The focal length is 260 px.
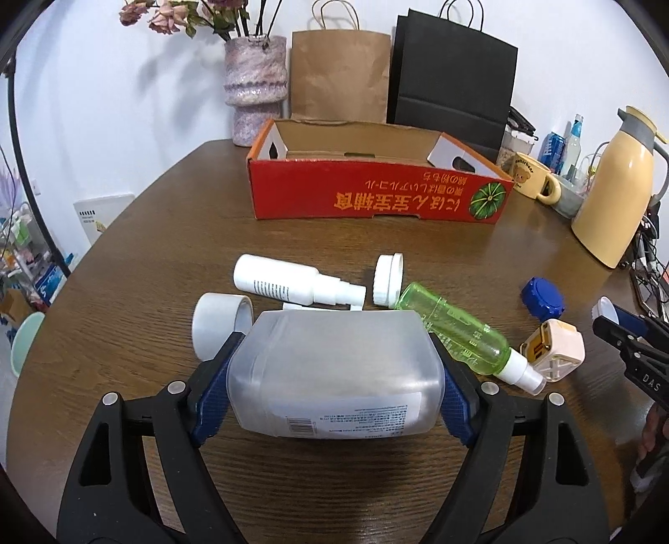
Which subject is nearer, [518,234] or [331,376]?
[331,376]

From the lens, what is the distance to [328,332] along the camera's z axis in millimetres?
106

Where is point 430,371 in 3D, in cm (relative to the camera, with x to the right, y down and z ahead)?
(3.4, 3.6, 7.9)

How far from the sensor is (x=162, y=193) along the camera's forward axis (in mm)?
317

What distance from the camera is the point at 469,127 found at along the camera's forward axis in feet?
1.36

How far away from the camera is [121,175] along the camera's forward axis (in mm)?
584

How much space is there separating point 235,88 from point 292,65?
0.13 metres

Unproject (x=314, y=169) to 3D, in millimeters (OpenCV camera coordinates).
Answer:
(-17, -91, 232)

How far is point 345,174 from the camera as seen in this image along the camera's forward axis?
239mm

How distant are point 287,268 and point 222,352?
96mm

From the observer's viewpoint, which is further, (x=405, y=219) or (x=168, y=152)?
(x=168, y=152)

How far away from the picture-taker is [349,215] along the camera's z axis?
276 mm

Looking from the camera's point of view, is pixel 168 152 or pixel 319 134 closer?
pixel 319 134

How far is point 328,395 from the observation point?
76 millimetres

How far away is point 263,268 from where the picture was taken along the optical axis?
0.582 ft

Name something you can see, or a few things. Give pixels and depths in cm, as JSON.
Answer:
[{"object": "frosted translucent plastic bottle", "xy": [335, 373], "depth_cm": 8.4}, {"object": "round dark wooden table", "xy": [167, 234], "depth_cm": 24.4}]

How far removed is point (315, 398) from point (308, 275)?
107 millimetres

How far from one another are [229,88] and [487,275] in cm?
51.6
